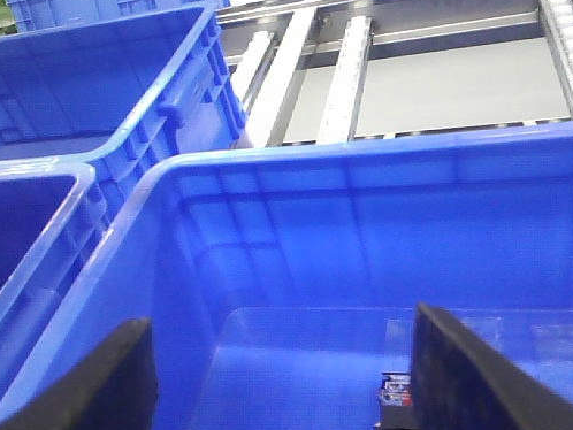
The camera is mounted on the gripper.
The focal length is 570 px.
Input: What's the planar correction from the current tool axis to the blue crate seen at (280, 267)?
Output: 0.1 inches right / 5.5 inches down
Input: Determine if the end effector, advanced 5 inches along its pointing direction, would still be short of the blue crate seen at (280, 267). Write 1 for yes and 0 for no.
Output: 1
